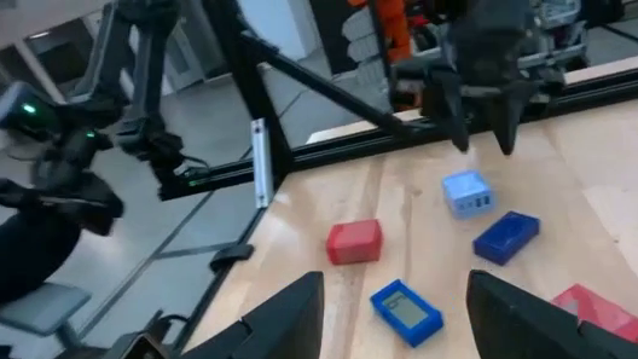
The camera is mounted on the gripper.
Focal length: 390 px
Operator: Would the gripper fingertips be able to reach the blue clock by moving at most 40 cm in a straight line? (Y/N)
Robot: Y
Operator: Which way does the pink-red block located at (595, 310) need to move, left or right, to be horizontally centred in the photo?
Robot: left
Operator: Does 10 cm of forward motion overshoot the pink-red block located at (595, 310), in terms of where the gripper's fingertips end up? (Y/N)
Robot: N
